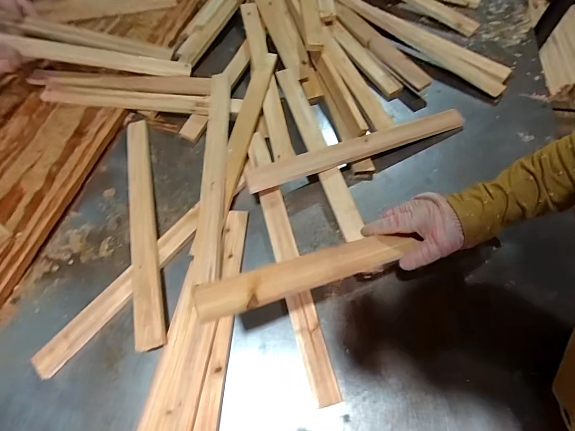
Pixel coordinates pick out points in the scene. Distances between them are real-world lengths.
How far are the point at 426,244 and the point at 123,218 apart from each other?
20.83 inches

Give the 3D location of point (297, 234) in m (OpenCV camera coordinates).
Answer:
(0.018, 0.033, 0.537)

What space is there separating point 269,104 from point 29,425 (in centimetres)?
67.1

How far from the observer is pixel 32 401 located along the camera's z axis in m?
0.434

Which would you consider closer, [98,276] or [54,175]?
[98,276]

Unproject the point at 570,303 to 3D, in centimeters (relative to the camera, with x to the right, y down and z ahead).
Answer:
(41.6, 12.9, 44.0)

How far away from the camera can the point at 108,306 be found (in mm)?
477

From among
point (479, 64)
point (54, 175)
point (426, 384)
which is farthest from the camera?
point (479, 64)

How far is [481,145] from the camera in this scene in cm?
60.7

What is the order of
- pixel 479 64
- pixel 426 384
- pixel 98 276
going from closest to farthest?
pixel 426 384 → pixel 98 276 → pixel 479 64

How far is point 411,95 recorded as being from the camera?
673 mm

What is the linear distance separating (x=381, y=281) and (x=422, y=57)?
1.952 ft

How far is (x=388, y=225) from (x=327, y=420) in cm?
27.6

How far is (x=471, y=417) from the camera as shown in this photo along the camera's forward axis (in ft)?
1.309

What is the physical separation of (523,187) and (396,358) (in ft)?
0.934

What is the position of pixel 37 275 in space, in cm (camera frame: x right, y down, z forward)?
(-43.9, 10.6, 52.6)

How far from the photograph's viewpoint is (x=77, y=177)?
0.622 m

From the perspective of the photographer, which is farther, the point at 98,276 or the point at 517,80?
the point at 517,80

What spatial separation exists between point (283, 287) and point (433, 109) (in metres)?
0.561

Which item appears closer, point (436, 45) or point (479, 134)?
point (479, 134)

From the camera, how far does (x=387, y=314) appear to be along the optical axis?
46.9 centimetres

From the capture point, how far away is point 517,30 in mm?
758

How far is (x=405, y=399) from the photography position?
1.349 feet
